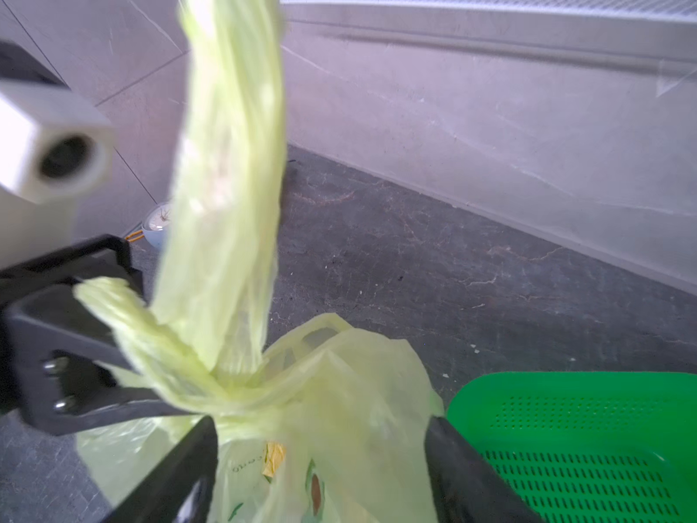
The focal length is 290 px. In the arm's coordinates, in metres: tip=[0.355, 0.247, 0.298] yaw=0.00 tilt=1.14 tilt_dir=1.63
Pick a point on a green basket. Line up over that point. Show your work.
Green basket: pixel (610, 447)
Going straight down, the gripper lands at: (361, 486)
Offset right in the image: about 0.252 m
Offset up in the image: about 0.030 m
Image right, in the arm's axes = (cos(yaw), sin(yaw)) = (cos(0.00), sin(0.00)) = (1.000, 0.000)
Image up, in the arm's axes = (-sin(yaw), cos(yaw)) = (0.000, 1.000)
Move = offset right * image right + offset up * image up = 0.252 * (1.000, 0.000) + 0.030 * (0.000, 1.000) = (0.252, 0.030) m
Goal = tip + move = (0.355, 0.247) + (0.252, 0.030) = (0.607, 0.277) m
Distance to move = sqrt(0.252^2 + 0.030^2) = 0.254 m
Lined up before the move (within 0.02 m)? 0.254 >= 0.02, so no
